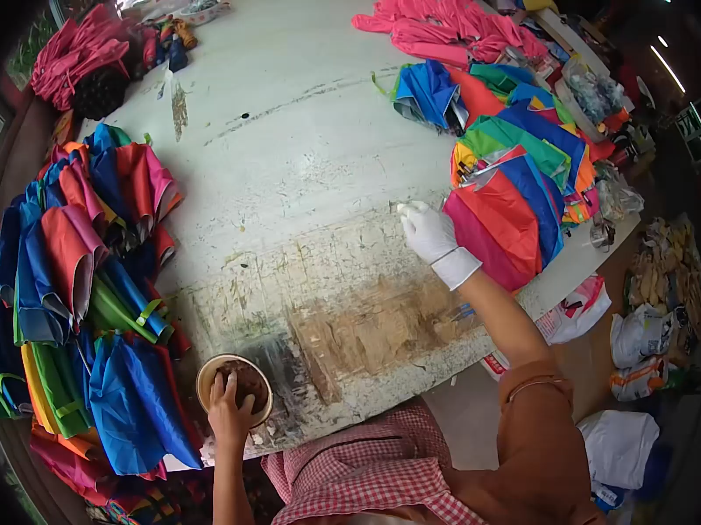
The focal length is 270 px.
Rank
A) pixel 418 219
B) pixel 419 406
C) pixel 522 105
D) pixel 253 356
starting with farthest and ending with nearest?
1. pixel 522 105
2. pixel 419 406
3. pixel 253 356
4. pixel 418 219

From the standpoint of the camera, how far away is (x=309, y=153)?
1.941 feet

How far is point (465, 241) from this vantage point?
1.914ft

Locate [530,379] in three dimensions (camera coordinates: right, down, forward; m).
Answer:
(0.218, 0.142, 0.251)

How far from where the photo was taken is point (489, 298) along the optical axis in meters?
0.35

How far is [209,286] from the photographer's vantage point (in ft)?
1.66

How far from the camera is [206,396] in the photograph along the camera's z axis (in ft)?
1.33

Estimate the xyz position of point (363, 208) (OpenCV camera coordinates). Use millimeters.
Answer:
(28, -119, 581)

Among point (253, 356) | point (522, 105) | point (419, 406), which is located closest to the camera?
point (253, 356)

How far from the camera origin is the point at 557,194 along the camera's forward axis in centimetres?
52.2

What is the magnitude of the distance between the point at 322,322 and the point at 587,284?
1311 millimetres

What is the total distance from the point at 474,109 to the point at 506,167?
0.25 metres

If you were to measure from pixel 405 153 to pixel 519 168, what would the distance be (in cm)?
28.6

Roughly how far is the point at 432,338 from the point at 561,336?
116.6 centimetres

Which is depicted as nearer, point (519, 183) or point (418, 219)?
point (418, 219)

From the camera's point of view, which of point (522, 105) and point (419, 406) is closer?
point (419, 406)

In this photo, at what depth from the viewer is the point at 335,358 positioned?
51.5cm

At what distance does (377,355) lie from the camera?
0.53m

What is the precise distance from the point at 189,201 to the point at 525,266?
79.9 centimetres

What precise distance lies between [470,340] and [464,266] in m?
0.27

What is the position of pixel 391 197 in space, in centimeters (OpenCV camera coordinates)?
(9.1, -14.8, 59.5)

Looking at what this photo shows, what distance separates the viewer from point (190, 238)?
0.52 metres

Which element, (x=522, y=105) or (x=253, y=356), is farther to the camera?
(x=522, y=105)
